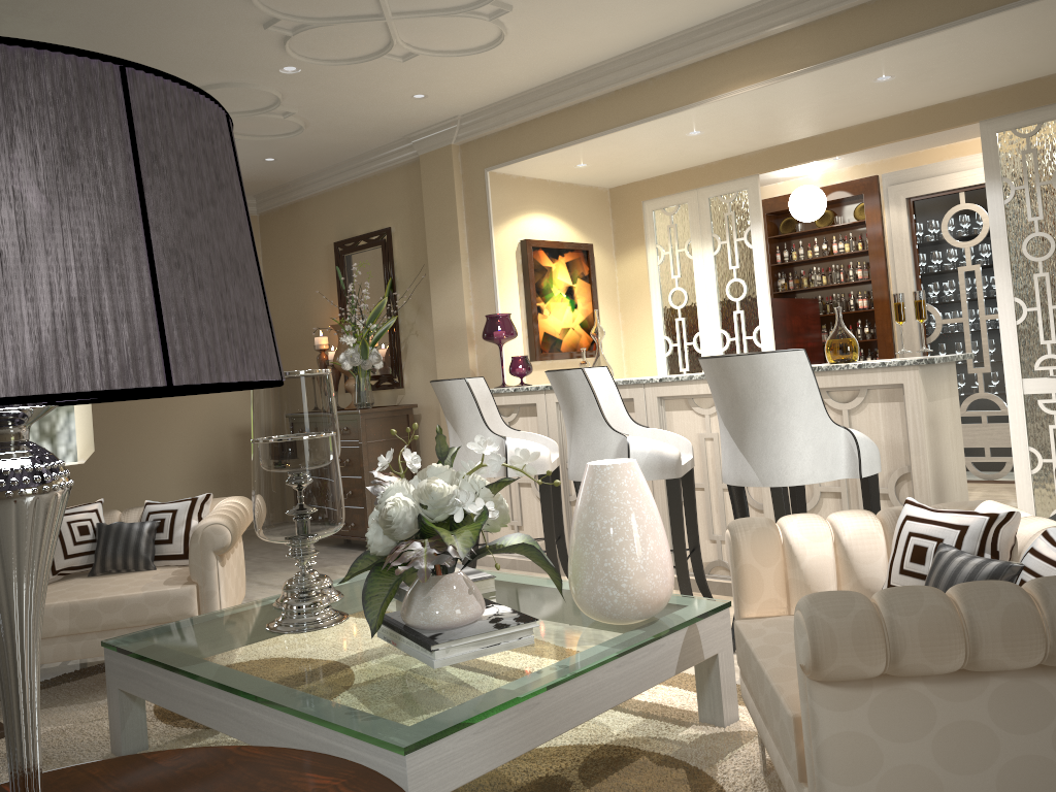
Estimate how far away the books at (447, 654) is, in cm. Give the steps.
Endpoints: (378, 635), (535, 638)
Real size ≈ 37.6 cm
Apparent size = √((535 - 378)² + (638 - 635)²) = 157 px
Focal length ≈ 910 px
Distance = focal length · real size / apparent size = 910 · 37.6 / 157 = 217.9 cm
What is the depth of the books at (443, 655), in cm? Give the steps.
Endpoints: (379, 636), (534, 641)
Real size ≈ 37.0 cm
Apparent size = √((534 - 379)² + (641 - 636)²) = 155 px
Distance = focal length · real size / apparent size = 910 · 37.0 / 155 = 217.2 cm
